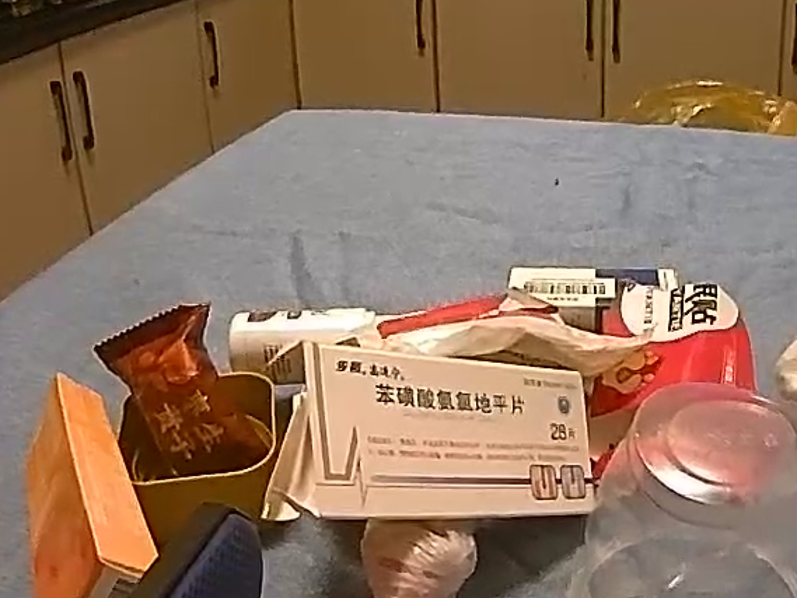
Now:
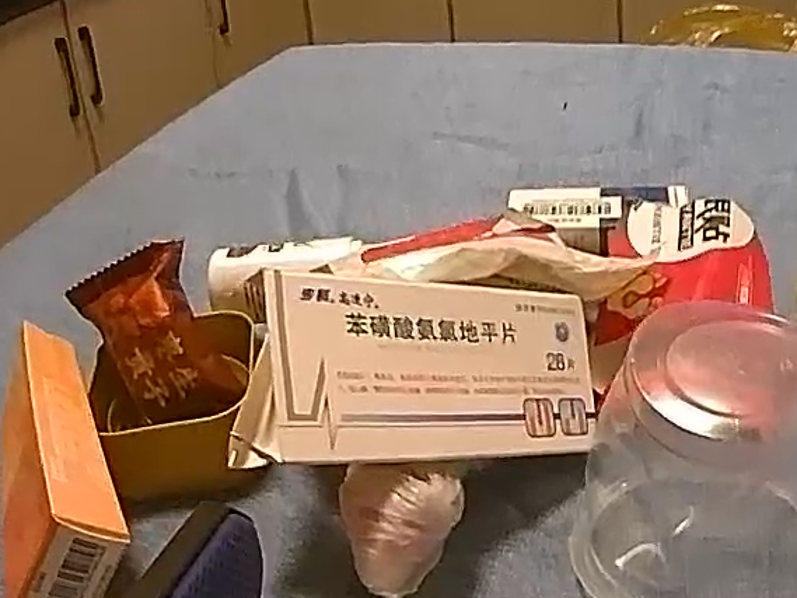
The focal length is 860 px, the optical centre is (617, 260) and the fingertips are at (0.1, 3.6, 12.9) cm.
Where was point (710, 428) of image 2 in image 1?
[701, 494]
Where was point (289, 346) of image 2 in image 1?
[325, 413]
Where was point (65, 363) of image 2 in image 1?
[94, 413]
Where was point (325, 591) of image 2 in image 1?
out of view
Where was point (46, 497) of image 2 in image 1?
[90, 540]
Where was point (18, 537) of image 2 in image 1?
[53, 574]
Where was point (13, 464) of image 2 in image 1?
[43, 505]
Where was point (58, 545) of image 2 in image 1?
[102, 585]
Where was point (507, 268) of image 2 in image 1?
[514, 344]
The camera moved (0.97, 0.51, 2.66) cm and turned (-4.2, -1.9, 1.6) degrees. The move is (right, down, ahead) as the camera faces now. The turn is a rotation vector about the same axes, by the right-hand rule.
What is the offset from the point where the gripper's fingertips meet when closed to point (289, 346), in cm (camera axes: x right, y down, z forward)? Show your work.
Match in image 1: (325, 413)
Lens distortion: significant, but it mostly cancels in the depth
Corrected for the turn = (325, 413) rotated by (4.2, 1.9, -1.6) degrees = (363, 355)
Parallax in x = 363 - 289 = 74 px
Pixels from centre = 363 - 617 = -254 px
Depth = (focal length * move right - pixels from centre * move ahead) / parallax = (860 * 0.97 - (-254) * 2.66) / 74 = (834.2 - (-675.64)) / 74 = 1509.84 / 74 = 20.4 cm
Right of the camera ≈ -8.2 cm
Down from the camera ≈ 2.2 cm
From the fingertips = (right, down, depth) - fingertips = (-8.2, 2.2, 20.4) - (0.1, 3.6, 12.9) = (-8.3, -1.4, 7.5) cm
Between the fingers? no
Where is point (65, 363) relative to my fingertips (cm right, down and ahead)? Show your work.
Match in image 1: (94, 413)
Lens distortion: too large to triangulate
Depth by eye ≈ 24.0 cm
Right of the camera ≈ -18.2 cm
Down from the camera ≈ 3.4 cm
From the fingertips = (right, down, depth) - fingertips = (-18.2, 3.4, 24.0) - (0.1, 3.6, 12.9) = (-18.3, -0.2, 11.1) cm
Between the fingers? no
